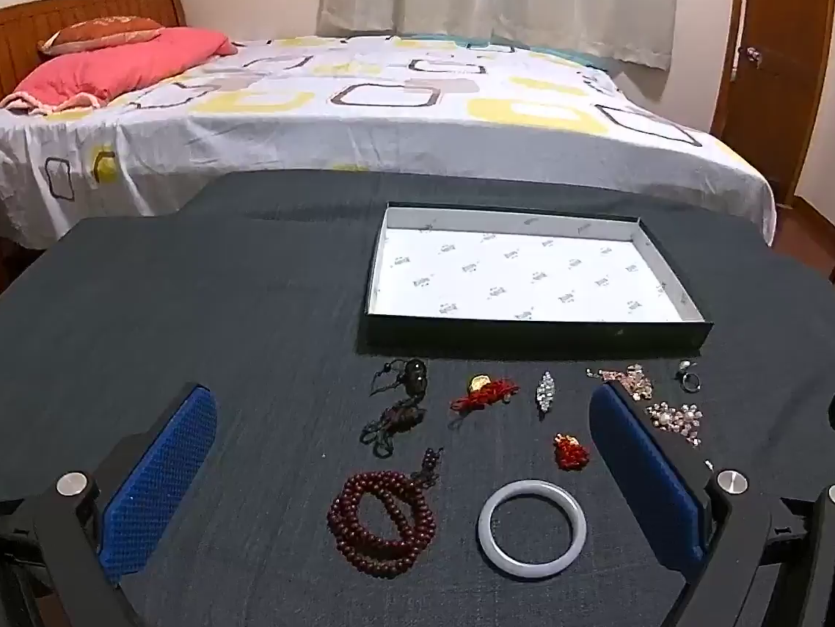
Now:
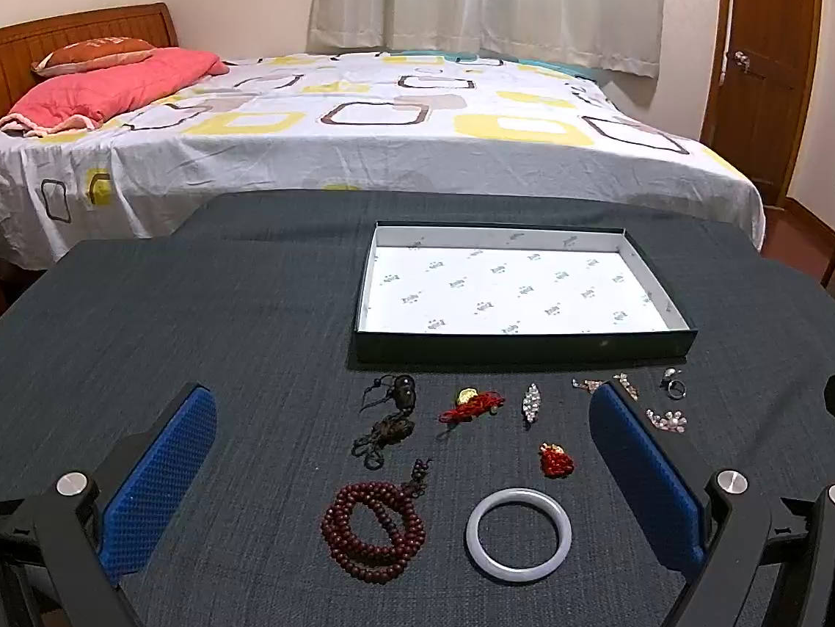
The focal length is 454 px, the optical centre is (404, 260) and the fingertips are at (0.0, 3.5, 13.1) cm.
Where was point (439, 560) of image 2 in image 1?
[451, 554]
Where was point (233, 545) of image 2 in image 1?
[237, 531]
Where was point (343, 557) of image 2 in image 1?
[350, 550]
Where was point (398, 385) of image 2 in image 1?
[408, 371]
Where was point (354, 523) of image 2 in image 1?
[362, 514]
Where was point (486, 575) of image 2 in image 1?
[498, 570]
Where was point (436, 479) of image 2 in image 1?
[447, 469]
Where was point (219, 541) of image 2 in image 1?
[223, 525]
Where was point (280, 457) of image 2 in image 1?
[288, 440]
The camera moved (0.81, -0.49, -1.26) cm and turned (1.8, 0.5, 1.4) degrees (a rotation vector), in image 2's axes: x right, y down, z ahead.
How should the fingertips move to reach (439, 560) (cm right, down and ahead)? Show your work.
Same point in image 1: (451, 554)
Lens distortion: too large to triangulate
Depth by eye ≈ 23.6 cm
Right of the camera ≈ 2.2 cm
Down from the camera ≈ 18.6 cm
Offset = (right, down, depth) - fingertips = (2.2, 18.6, 23.6) - (0.0, 3.5, 13.1) = (2.2, 15.1, 10.5) cm
Between the fingers? no
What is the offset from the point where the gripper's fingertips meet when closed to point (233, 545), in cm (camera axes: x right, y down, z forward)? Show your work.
Same point in image 1: (237, 531)
Lens distortion: too large to triangulate
Depth by eye ≈ 23.5 cm
Right of the camera ≈ -11.0 cm
Down from the camera ≈ 18.4 cm
Offset = (right, down, depth) - fingertips = (-11.0, 18.4, 23.5) - (0.0, 3.5, 13.1) = (-11.0, 14.9, 10.4) cm
Between the fingers? no
